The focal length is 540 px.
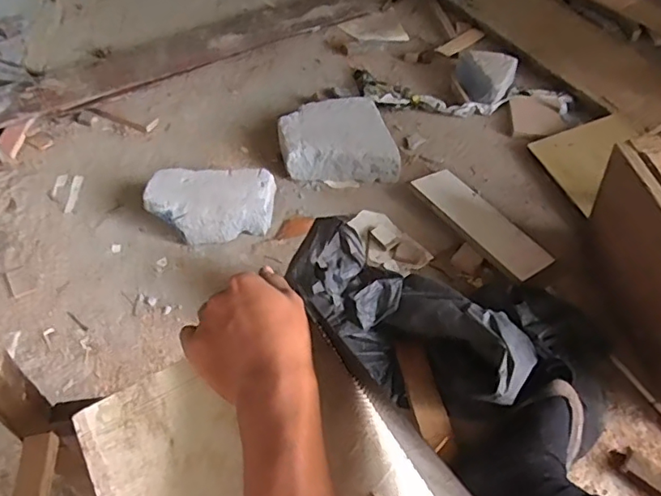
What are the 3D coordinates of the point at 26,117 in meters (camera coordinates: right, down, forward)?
(-0.590, -0.254, 1.042)

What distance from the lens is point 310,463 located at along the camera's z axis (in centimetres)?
32.0

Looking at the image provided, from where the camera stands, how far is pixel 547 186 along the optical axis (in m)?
1.008

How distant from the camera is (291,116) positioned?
102.4 centimetres

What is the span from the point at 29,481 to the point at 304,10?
1.174 m

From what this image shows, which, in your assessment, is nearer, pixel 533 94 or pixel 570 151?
pixel 570 151

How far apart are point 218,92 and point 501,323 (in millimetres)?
783

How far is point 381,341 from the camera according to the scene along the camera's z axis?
758 mm

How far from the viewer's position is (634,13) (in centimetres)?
125.5

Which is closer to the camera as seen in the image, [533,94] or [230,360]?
[230,360]

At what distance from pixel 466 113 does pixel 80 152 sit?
78.0 centimetres

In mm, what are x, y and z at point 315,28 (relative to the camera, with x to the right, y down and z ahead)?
(-36, -529, 1296)

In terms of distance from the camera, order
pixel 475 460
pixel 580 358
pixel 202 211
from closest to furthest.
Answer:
1. pixel 475 460
2. pixel 580 358
3. pixel 202 211

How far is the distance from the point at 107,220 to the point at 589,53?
105.0cm

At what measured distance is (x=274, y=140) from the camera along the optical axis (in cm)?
106.0

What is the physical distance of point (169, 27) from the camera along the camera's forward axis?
4.394ft

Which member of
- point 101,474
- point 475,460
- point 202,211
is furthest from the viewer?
point 202,211

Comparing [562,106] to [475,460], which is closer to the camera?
[475,460]

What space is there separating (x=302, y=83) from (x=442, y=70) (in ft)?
1.073

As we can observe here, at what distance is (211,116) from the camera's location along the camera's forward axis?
1104 mm

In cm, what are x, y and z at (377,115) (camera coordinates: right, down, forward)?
(8.9, -25.2, 102.1)

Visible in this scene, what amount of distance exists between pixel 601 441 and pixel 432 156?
57.1cm

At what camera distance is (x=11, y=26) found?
4.064 ft
